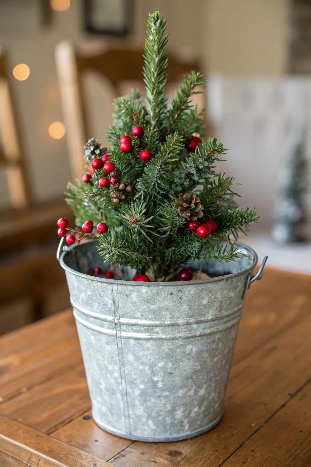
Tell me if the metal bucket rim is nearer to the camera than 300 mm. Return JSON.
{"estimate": false}
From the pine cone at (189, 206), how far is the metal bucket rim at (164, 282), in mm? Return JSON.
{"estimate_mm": 87}
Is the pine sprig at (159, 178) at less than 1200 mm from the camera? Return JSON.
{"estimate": true}
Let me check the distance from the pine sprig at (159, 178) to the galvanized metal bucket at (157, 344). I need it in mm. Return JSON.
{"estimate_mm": 181}
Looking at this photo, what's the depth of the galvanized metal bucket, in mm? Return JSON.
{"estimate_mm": 817}
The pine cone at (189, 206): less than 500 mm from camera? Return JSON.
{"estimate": false}
